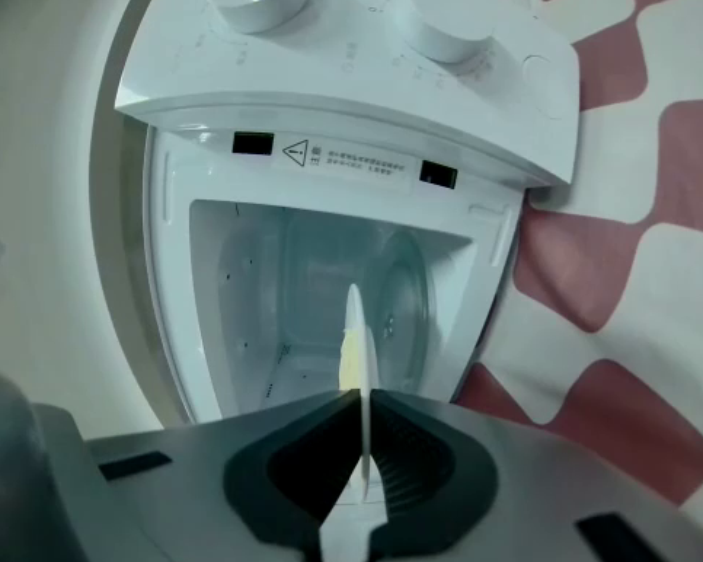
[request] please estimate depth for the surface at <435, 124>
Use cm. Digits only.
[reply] 7.6
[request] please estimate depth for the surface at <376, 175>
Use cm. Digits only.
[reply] 11.1
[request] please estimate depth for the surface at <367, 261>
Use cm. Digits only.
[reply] 39.4
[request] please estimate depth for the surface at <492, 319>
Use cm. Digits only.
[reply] 16.3
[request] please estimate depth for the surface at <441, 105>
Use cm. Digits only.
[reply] 7.1
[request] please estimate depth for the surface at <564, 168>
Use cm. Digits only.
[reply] 7.9
